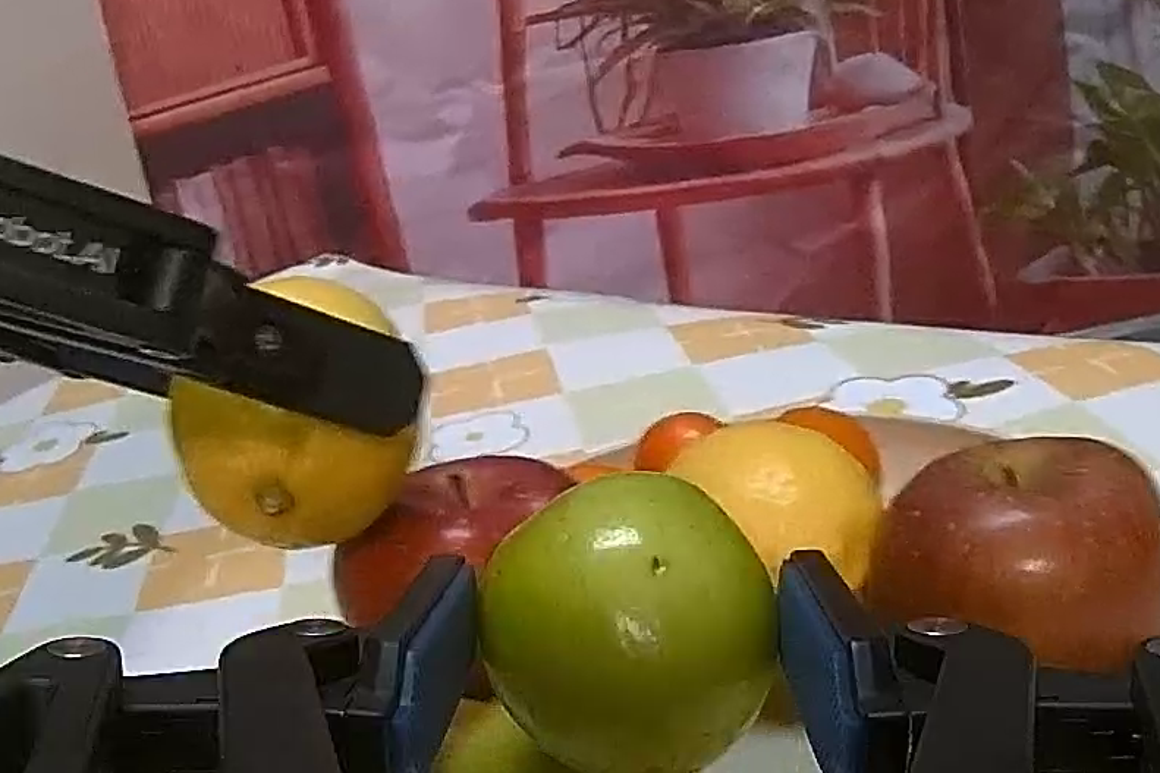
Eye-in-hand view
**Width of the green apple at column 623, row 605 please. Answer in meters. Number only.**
0.038

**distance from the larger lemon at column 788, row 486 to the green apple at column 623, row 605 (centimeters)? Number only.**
11.3

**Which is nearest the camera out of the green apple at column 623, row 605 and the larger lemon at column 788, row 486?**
green apple

